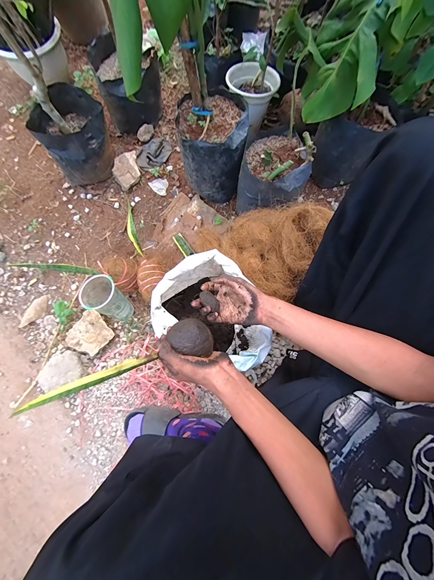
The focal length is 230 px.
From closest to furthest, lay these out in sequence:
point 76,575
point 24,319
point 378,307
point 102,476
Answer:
point 76,575 < point 378,307 < point 102,476 < point 24,319

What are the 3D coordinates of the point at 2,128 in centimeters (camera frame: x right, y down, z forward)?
(-81.0, -60.9, 88.5)

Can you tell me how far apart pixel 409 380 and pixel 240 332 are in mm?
299

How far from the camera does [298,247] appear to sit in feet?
1.809

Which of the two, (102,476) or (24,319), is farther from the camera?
(24,319)

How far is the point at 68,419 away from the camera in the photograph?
2.035 feet

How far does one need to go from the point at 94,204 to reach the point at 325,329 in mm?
811

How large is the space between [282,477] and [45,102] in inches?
38.67

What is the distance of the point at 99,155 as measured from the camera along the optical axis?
2.363 feet

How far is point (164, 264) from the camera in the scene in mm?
728

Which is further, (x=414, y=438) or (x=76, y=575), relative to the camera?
(x=414, y=438)

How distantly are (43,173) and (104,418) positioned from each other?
2.720ft

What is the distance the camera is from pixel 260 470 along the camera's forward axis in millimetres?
300

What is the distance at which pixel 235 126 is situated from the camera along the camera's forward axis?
610 mm

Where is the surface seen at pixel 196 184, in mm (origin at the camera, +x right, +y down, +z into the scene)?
(-62, -319, 711)

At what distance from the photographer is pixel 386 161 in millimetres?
271

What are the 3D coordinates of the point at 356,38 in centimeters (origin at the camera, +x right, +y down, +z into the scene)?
(28.4, -51.2, 47.8)

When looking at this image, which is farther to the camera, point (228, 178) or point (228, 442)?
point (228, 178)

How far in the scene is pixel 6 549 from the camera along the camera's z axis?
0.549 meters

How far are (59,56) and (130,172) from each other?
0.503 metres

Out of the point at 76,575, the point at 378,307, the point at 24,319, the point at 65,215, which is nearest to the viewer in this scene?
the point at 76,575

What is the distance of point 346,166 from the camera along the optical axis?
0.696 meters

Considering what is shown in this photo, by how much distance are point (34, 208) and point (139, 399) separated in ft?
2.394
